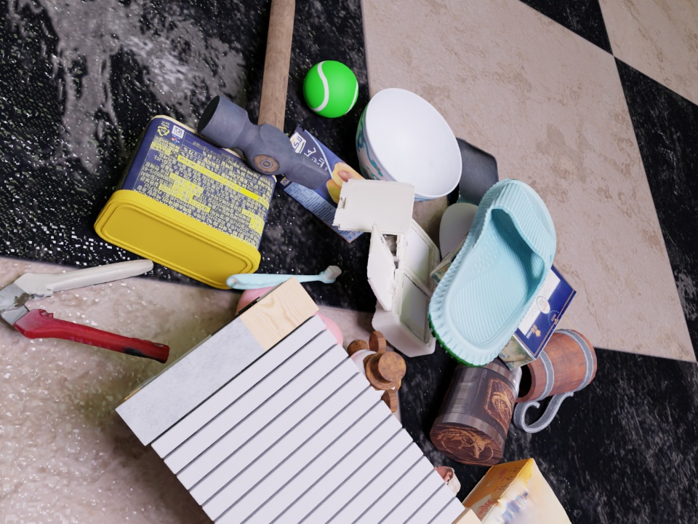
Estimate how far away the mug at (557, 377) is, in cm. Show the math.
Edges: (587, 339), (517, 427)
Actual size: about 14.2 cm
Apparent size = sqrt((587 - 517)^2 + (427 - 339)^2) = 112 px
Focal length: about 670 px
Distance from the camera = focal length * actual size / apparent size = 670 * 14.2 / 112 = 84.9 cm
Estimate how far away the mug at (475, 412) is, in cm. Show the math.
Edges: (496, 358), (470, 464)
Actual size: about 12.4 cm
Apparent size = sqrt((496 - 470)^2 + (464 - 358)^2) = 109 px
Distance from the camera = focal length * actual size / apparent size = 670 * 12.4 / 109 = 76.2 cm
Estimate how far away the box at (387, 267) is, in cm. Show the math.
Edges: (362, 179), (428, 355)
Actual size: about 20.1 cm
Apparent size = sqrt((428 - 362)^2 + (355 - 179)^2) = 188 px
Distance from the camera = focal length * actual size / apparent size = 670 * 20.1 / 188 = 71.6 cm
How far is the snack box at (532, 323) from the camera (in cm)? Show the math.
Edges: (457, 246), (544, 348)
Actual size: about 15.4 cm
Apparent size = sqrt((544 - 457)^2 + (348 - 246)^2) = 134 px
Distance from the camera = focal length * actual size / apparent size = 670 * 15.4 / 134 = 77.0 cm
